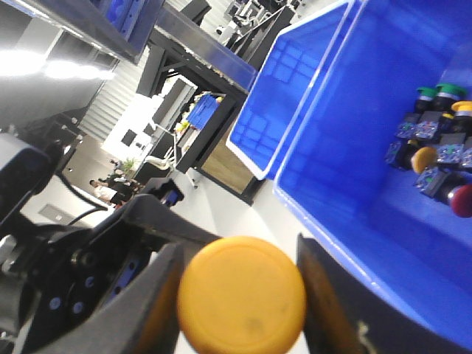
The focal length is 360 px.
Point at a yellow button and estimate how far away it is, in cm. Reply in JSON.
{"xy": [241, 302], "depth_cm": 9.8}
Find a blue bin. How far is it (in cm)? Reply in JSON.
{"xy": [400, 241], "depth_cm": 47.5}
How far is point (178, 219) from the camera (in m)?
0.20
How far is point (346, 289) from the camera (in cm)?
8.3
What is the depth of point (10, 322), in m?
0.17
